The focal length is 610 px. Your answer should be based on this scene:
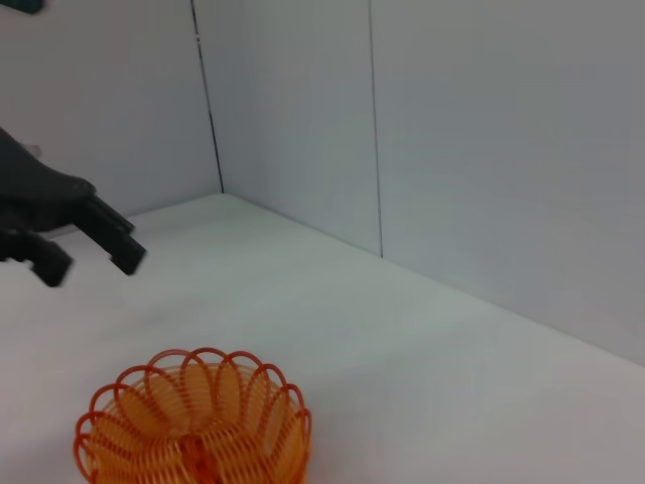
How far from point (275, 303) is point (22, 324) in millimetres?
254

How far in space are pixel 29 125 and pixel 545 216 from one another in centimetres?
65.5

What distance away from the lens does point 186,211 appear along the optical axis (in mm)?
905

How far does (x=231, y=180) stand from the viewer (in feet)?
3.11

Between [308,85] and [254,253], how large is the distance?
206 mm

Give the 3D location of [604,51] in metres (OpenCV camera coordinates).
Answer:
(0.182, -0.126, 0.407)

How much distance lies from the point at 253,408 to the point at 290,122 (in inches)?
16.67

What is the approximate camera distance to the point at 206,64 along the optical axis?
903 millimetres

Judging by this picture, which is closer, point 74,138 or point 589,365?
point 589,365

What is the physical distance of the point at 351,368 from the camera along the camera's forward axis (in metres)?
0.49

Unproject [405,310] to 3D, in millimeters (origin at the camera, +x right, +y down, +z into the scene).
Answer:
(71, 62, 566)

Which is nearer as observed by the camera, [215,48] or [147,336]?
[147,336]

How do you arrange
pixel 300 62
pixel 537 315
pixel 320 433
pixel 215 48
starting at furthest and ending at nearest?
pixel 215 48, pixel 300 62, pixel 537 315, pixel 320 433

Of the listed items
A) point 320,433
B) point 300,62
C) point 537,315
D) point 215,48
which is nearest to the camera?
point 320,433

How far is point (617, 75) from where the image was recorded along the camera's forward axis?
40.4 centimetres

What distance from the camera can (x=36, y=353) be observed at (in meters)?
0.56

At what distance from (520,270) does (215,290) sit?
1.017 ft

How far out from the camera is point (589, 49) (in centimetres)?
41.5

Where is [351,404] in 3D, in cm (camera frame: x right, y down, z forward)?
(1.6, 11.8, 44.6)

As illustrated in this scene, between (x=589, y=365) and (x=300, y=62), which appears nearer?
(x=589, y=365)

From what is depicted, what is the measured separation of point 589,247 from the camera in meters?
0.46

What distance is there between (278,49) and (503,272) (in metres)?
0.39

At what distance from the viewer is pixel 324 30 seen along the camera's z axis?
2.124ft
